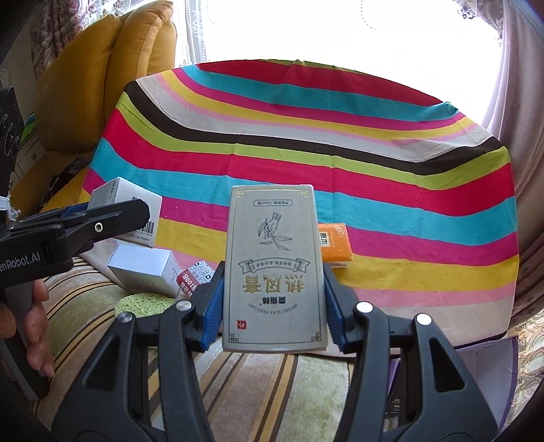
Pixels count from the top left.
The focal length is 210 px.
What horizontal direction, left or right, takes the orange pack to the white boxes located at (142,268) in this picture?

left

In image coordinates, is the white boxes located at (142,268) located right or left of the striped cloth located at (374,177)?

left

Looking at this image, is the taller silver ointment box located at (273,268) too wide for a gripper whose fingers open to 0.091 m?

no

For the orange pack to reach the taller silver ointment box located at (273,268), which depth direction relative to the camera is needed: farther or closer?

closer

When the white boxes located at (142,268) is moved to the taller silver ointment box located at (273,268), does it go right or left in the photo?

right

